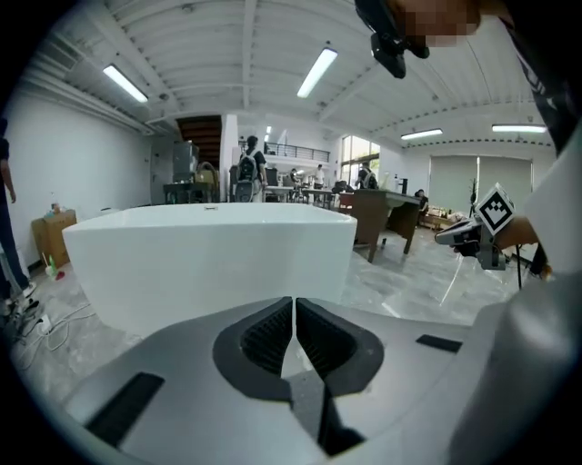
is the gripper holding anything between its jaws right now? No, nothing in the jaws
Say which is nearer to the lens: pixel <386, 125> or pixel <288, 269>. pixel <288, 269>
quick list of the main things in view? gripper jaws, big white tub-like object, desk, people, cardboard box, cables, ceiling lights
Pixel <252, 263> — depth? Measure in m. around 0.39 metres
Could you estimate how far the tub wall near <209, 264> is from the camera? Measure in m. around 0.36 metres
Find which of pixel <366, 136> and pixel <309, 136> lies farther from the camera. pixel <309, 136>
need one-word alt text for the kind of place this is Workshop
